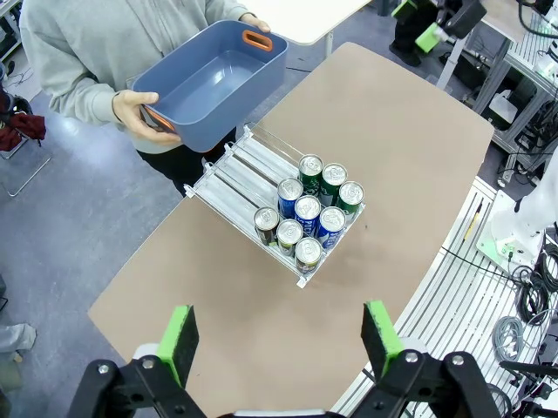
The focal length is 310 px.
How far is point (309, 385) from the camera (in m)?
0.609
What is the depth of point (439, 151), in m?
0.809
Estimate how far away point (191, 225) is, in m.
0.754
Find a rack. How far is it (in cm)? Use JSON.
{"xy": [239, 185], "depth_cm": 78.4}
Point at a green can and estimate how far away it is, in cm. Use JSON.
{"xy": [310, 165], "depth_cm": 64.2}
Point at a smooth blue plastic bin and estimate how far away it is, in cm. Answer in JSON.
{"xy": [214, 78], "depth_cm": 65.6}
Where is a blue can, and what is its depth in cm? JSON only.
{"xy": [332, 218], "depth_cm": 59.7}
